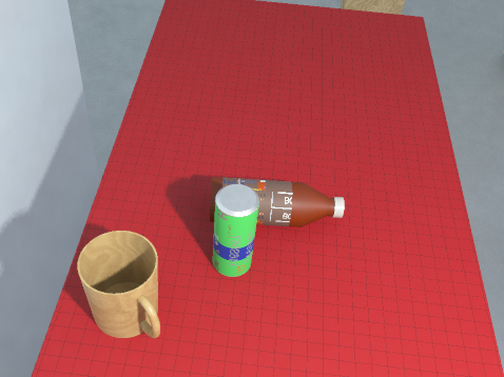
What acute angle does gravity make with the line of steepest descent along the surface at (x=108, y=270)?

2 degrees

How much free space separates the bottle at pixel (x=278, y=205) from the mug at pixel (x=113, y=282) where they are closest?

127 millimeters

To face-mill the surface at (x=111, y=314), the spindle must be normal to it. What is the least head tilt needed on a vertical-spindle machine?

87 degrees

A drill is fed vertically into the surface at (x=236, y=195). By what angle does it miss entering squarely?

0 degrees

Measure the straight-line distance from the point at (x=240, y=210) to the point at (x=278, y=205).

127 millimeters

